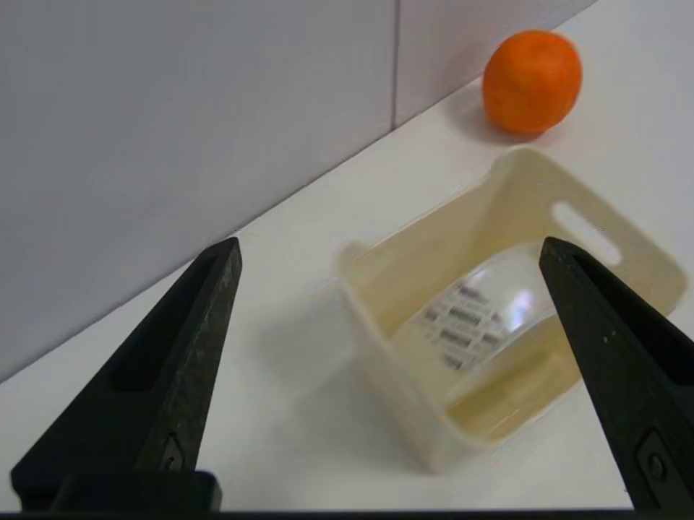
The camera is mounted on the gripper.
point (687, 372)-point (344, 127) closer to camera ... point (687, 372)
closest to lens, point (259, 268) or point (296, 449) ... point (296, 449)
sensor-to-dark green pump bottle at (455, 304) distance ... no dark green pump bottle visible
